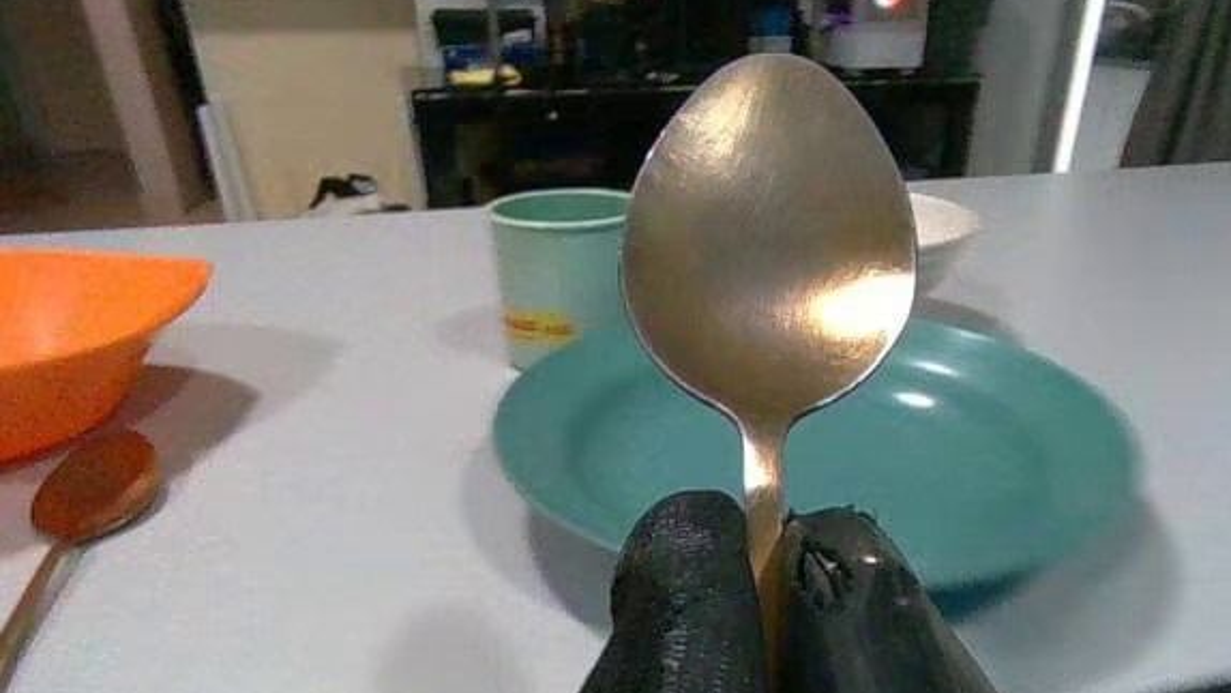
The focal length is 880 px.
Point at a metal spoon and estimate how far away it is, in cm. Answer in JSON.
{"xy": [766, 241], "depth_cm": 12.0}
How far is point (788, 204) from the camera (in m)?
0.121
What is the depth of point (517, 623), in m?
0.272
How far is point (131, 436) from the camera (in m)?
0.363
